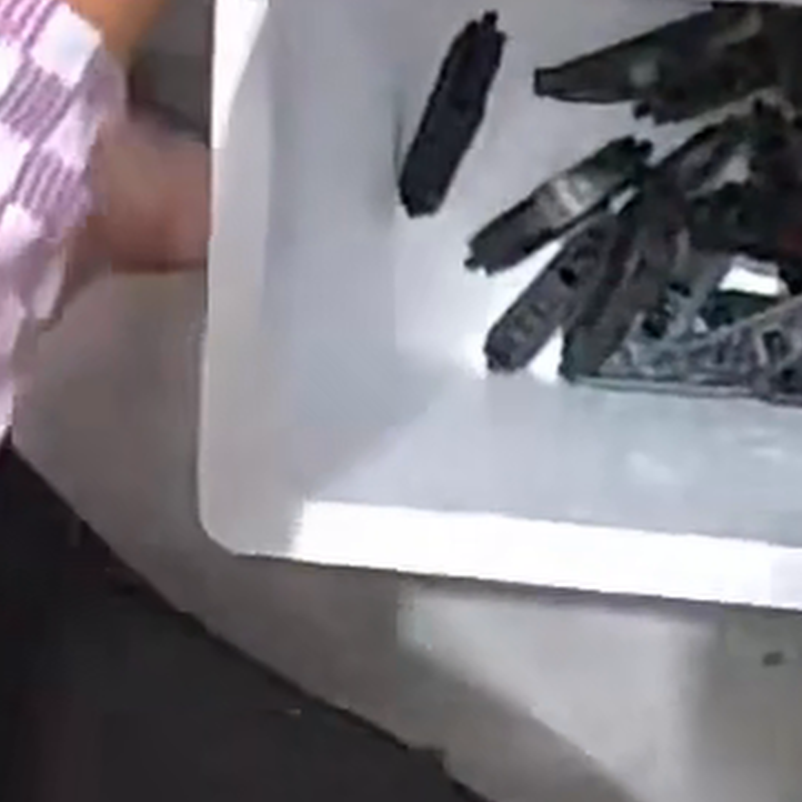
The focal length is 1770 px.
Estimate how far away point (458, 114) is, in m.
0.661
